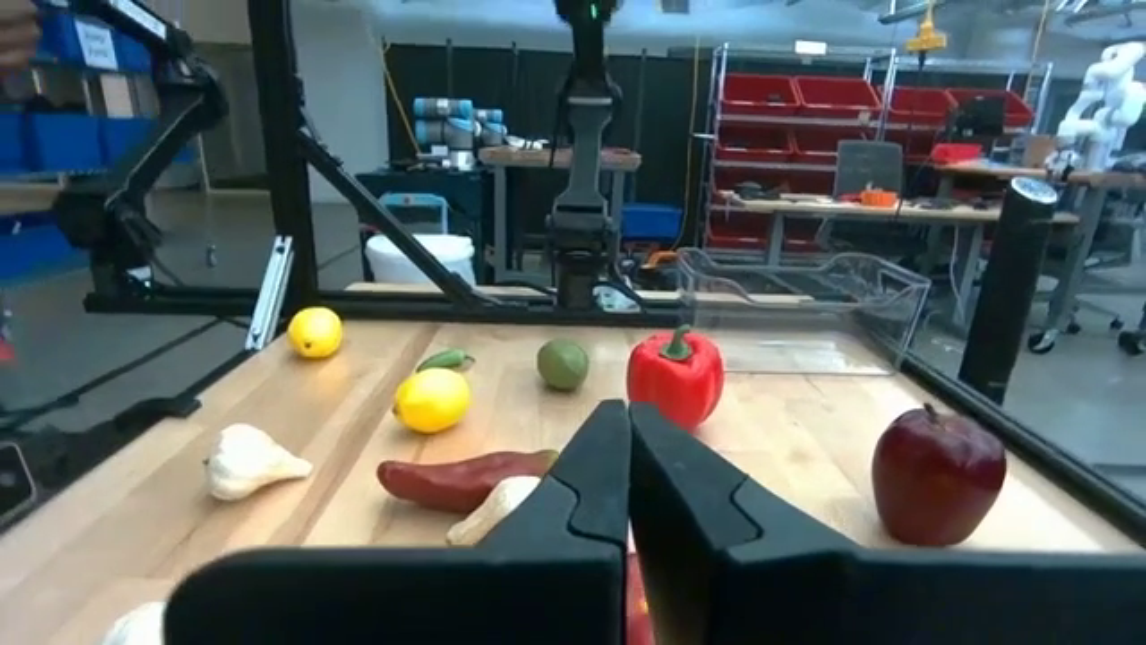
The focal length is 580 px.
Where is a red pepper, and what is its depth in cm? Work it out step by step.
Location: (674, 361)
Opposite edges: (633, 349), (718, 395)
Apparent size = sqrt((718 - 633)^2 + (395 - 349)^2) = 97 px
Real size ≈ 8.0 cm
Distance from the camera = focal length * real size / apparent size = 580 * 8.0 / 97 = 47.8 cm
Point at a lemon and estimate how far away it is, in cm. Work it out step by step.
Location: (432, 396)
Opposite edges: (394, 400), (470, 400)
Apparent size = 470 - 394 = 76 px
Real size ≈ 6.0 cm
Distance from the camera = focal length * real size / apparent size = 580 * 6.0 / 76 = 45.8 cm
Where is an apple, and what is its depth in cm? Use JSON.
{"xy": [940, 457], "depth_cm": 34.4}
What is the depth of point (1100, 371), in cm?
299.3
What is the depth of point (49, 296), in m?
3.483
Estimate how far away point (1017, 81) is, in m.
3.978
